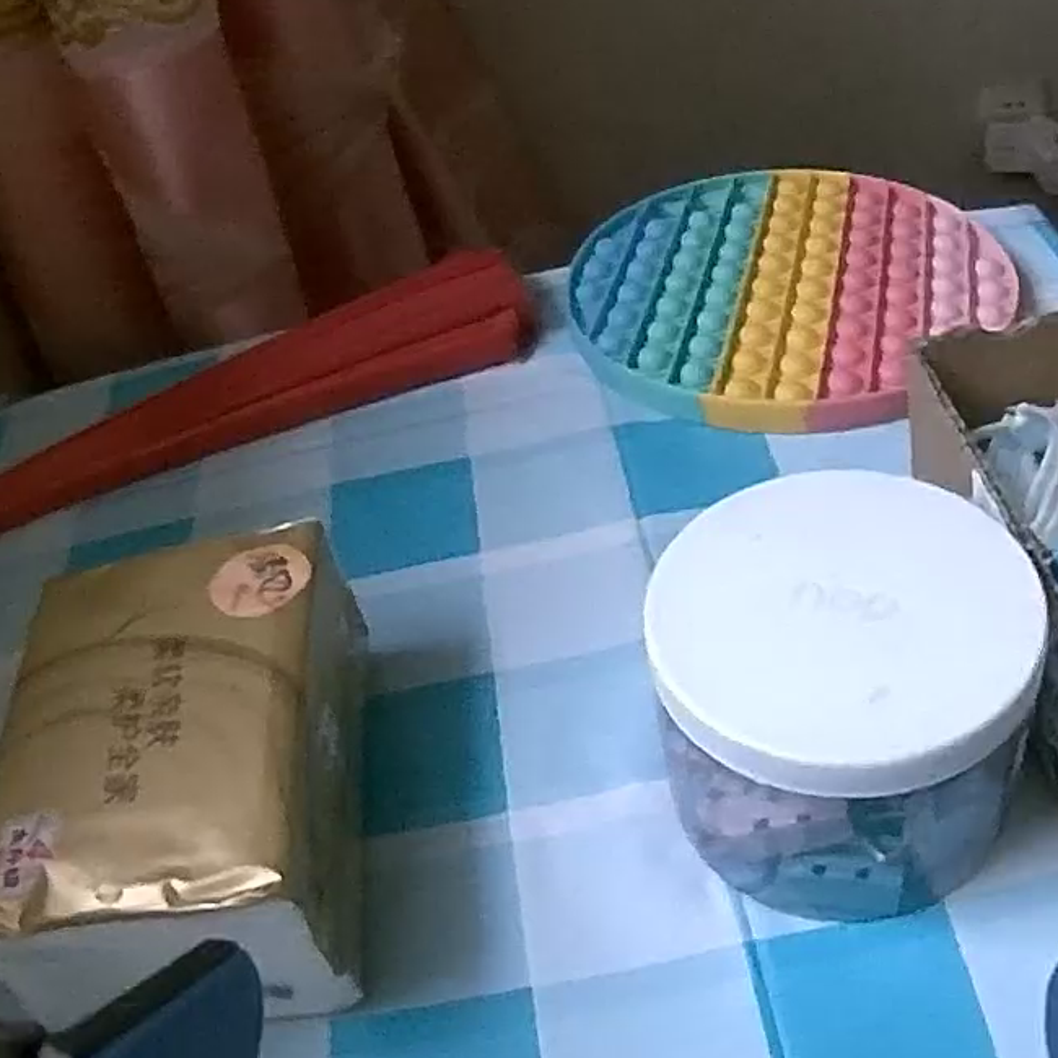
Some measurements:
If the white-lidded jar at pixel (843, 635) slid into the gold tissue pack at pixel (174, 775), which way would the gold tissue pack at pixel (174, 775) get knocked from the camera's view, left or right?
A. right
B. left
B.

Using clock directions with 12 straight ahead, is the gold tissue pack at pixel (174, 775) nearer 3 o'clock or 9 o'clock for someone behind the camera facing the same way?
A. 3 o'clock
B. 9 o'clock
B.

